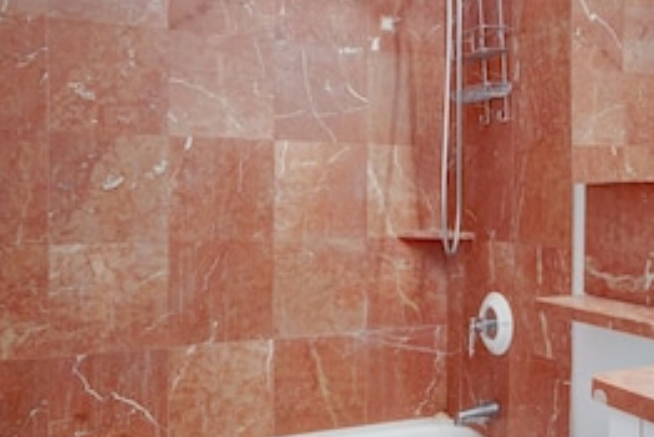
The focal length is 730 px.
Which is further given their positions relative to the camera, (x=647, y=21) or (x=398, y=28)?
(x=398, y=28)

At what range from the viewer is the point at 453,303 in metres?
2.56

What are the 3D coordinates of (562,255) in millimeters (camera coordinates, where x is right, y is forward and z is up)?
(649, 1907, -103)

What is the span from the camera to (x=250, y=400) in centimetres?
240

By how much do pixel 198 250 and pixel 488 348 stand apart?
949 millimetres

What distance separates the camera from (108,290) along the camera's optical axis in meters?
2.29

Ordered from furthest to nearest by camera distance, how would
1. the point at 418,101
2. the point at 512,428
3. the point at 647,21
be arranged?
the point at 418,101
the point at 512,428
the point at 647,21

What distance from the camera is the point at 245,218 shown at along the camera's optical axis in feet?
7.83

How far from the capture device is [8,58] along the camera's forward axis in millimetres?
2191

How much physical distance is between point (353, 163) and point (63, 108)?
0.86 m

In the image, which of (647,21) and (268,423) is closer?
(647,21)

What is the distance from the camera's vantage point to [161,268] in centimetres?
232

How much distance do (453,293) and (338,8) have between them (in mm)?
1052

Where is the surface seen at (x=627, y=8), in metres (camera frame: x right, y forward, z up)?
(0.76, 1.71, 0.53)

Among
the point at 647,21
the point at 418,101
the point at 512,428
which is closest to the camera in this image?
the point at 647,21

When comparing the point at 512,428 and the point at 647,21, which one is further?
the point at 512,428

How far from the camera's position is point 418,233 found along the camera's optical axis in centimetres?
247

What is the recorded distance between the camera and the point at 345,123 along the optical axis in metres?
2.48

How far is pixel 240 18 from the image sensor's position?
7.72 ft

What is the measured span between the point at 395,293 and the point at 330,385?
0.37m

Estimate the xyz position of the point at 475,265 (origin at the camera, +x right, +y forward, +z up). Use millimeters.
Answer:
(506, 2388, -158)

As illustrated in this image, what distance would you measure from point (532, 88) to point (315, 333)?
3.49 feet

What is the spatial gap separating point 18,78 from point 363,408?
1431 millimetres
